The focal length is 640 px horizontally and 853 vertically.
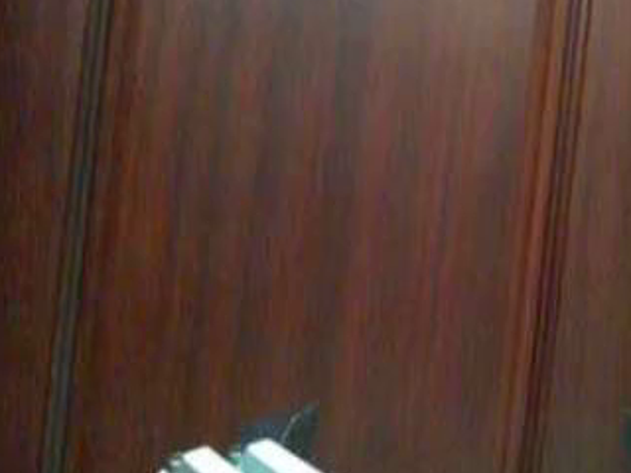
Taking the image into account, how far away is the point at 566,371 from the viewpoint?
54.4 cm

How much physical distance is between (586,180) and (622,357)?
0.12m

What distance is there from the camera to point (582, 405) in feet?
1.78

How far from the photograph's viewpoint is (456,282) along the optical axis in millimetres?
561

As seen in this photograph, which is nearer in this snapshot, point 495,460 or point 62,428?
point 495,460

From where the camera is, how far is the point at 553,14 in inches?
21.37

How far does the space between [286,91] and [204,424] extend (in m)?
0.23

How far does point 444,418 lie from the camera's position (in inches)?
22.24

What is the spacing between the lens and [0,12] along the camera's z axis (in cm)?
61.4

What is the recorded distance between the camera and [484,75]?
554 millimetres

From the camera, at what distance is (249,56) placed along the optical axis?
58.7 cm

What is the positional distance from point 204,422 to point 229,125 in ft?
0.66

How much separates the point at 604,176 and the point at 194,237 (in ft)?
1.21

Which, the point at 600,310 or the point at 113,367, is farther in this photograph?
the point at 113,367

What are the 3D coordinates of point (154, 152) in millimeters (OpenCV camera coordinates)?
(-138, -56, 602)

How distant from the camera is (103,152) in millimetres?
608

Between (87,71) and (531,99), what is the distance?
0.39 meters

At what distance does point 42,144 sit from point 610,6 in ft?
1.68

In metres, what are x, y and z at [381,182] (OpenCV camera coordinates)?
(0.060, -0.036, 0.571)

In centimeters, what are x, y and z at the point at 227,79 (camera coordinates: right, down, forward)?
(-7.4, -10.4, 59.1)

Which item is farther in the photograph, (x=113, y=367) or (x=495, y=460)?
(x=113, y=367)
